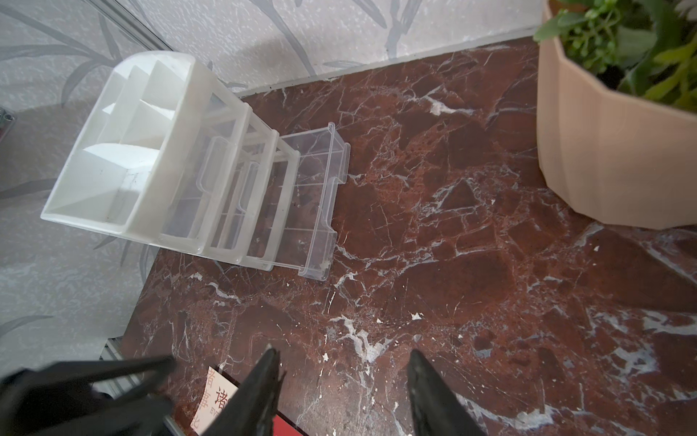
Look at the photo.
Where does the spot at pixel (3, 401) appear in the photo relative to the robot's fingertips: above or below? In the photo, the spot at pixel (3, 401) is below the robot's fingertips.
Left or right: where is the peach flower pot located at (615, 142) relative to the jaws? Right, that's it.
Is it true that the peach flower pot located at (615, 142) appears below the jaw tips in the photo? No.
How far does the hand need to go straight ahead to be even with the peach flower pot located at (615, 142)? 3.5in along the approach axis.
